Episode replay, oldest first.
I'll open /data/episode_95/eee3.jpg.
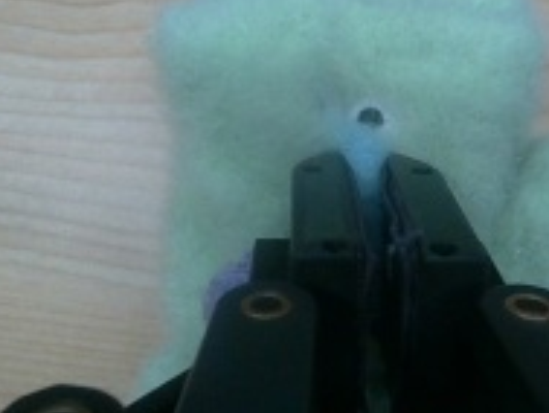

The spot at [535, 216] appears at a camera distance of 11 centimeters.
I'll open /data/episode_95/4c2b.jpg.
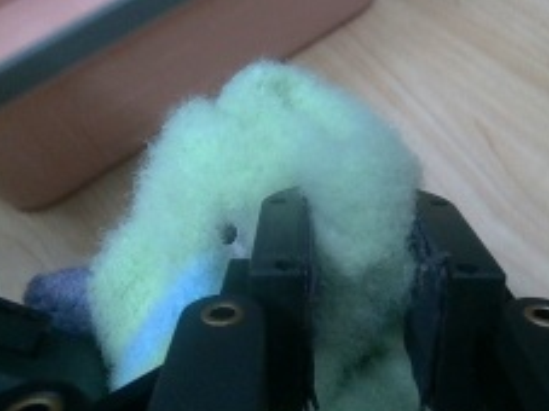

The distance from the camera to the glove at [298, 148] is 9 centimeters.
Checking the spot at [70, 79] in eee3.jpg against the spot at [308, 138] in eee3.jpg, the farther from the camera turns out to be the spot at [70, 79] in eee3.jpg.
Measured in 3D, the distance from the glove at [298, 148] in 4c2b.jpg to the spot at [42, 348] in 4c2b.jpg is 5 centimeters.
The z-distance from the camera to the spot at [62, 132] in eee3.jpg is 16 centimeters.
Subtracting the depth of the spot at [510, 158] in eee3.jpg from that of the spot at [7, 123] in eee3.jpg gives 5 centimeters.
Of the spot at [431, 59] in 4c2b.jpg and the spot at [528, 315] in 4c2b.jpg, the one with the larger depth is the spot at [431, 59] in 4c2b.jpg.
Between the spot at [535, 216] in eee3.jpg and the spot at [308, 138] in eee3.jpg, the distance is 4 centimeters.
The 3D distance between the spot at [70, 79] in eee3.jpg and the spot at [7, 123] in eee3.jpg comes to 2 centimeters.
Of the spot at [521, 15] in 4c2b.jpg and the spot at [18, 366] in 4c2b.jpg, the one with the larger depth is the spot at [521, 15] in 4c2b.jpg.
